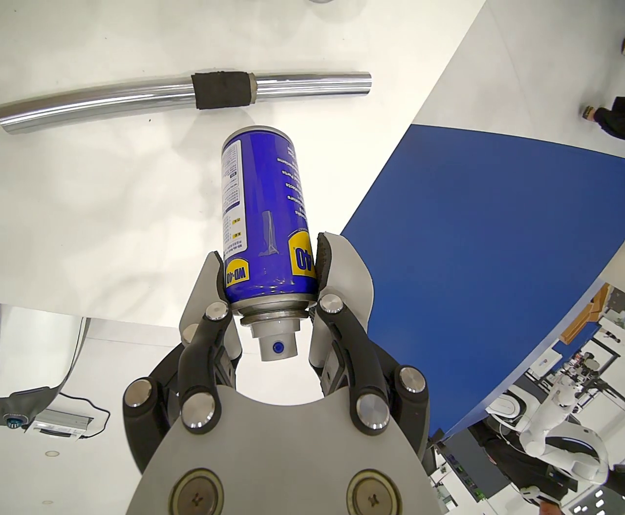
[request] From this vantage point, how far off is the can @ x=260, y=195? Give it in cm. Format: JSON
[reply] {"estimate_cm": 10.9}
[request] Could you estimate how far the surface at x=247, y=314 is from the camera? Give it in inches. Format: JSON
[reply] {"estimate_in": 3.9}
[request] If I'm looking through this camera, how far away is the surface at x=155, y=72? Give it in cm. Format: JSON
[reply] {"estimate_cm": 12.5}
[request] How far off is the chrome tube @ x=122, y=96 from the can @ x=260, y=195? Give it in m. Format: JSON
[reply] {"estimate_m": 0.103}
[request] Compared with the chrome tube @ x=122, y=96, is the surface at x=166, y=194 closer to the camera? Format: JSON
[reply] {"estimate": false}
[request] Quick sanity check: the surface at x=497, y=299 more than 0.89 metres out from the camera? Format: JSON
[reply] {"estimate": false}
